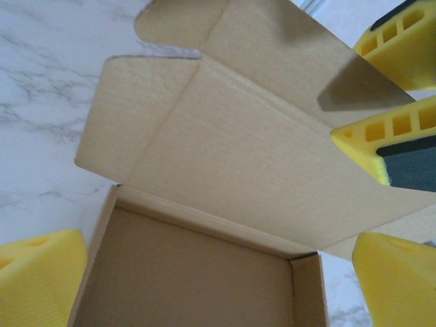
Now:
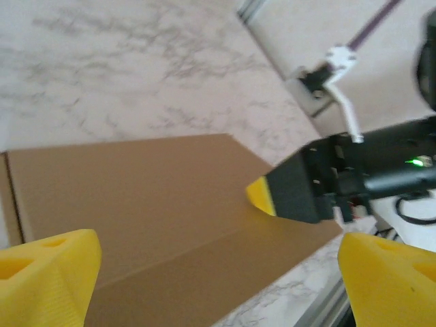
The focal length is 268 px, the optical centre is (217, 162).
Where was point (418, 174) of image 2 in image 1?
out of view
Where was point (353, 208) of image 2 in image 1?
moved
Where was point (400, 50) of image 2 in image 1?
out of view
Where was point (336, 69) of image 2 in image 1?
moved
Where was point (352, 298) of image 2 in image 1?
on the gripper
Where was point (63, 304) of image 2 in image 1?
on the gripper
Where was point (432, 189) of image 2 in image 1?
out of view
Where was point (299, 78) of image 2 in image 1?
moved
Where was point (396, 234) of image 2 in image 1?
out of view
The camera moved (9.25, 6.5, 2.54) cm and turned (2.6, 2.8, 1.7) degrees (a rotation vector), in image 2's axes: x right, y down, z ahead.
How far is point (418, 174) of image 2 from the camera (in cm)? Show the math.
Same point in image 1: out of view, so can't triangulate
Depth by eye ~ 18.8 cm
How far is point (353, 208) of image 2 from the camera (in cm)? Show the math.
Same point in image 1: it moved, so can't triangulate
Depth by eye ~ 19.5 cm
